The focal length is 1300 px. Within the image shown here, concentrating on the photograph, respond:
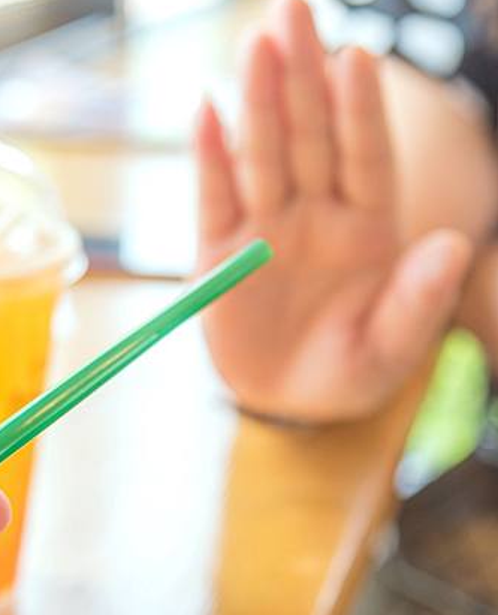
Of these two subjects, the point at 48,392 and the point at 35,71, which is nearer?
the point at 48,392

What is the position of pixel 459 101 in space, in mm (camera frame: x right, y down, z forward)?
(193, -189, 1196)

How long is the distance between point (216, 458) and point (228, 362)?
0.08 meters

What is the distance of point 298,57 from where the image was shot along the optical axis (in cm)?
77

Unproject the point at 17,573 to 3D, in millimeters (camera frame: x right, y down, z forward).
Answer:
(-101, 116, 563)

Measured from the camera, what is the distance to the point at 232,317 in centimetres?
77

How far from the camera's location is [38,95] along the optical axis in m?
1.63

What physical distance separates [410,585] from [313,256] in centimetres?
25

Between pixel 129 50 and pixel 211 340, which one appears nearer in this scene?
pixel 211 340

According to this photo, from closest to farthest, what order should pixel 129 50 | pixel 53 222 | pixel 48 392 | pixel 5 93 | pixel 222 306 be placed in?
pixel 48 392 → pixel 53 222 → pixel 222 306 → pixel 5 93 → pixel 129 50

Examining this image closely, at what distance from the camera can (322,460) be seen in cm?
74

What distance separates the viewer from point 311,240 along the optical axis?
2.71 ft

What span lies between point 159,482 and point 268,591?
12cm

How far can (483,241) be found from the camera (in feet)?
3.68

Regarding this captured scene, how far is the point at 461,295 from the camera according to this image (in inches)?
41.6

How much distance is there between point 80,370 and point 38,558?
0.63ft

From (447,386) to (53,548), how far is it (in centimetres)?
188

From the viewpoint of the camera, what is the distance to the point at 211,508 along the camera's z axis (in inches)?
26.0

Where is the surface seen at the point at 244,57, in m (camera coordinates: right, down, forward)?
(0.00, -0.15, 0.78)

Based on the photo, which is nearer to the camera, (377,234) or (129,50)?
(377,234)

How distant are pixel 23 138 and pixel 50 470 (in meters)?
0.78

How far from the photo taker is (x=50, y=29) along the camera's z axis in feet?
8.18

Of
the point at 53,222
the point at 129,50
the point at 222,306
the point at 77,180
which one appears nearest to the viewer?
the point at 53,222
